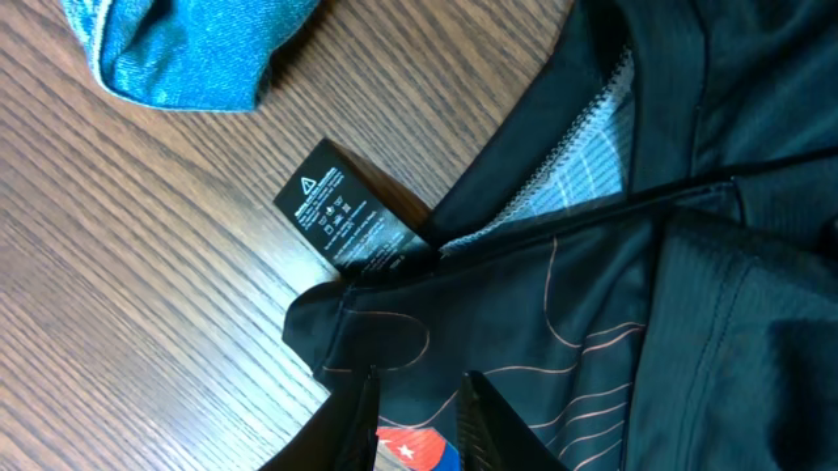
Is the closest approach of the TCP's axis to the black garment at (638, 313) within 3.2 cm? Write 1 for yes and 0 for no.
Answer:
0
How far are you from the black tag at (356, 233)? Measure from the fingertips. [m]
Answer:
0.060 m from the fingertips.
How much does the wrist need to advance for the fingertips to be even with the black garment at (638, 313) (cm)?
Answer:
About 3.5 cm.
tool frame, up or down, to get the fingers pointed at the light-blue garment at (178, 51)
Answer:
Shift up.
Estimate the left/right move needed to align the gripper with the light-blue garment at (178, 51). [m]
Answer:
It's 0.066 m left.
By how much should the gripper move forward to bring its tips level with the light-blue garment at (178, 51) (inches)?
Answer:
Around 2.2 in to go.
